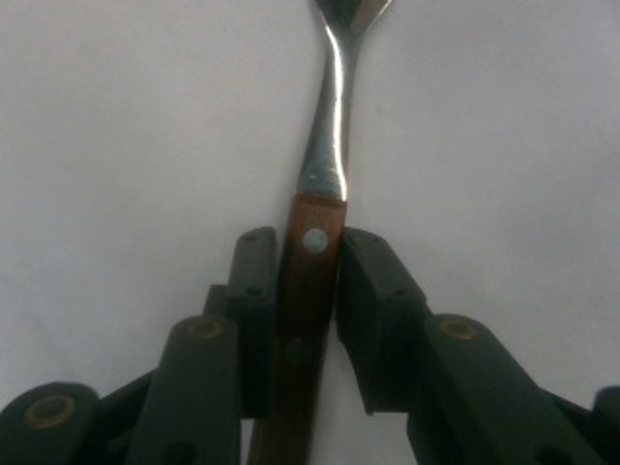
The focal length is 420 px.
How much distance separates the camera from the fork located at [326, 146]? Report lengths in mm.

106 millimetres.

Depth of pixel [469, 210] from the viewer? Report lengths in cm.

11.4 centimetres.

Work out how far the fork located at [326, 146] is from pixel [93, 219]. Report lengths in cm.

6.4 centimetres.

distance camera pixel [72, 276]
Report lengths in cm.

10.7 centimetres.

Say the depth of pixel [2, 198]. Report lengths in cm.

10.5 centimetres.

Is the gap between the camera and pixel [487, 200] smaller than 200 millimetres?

Yes.

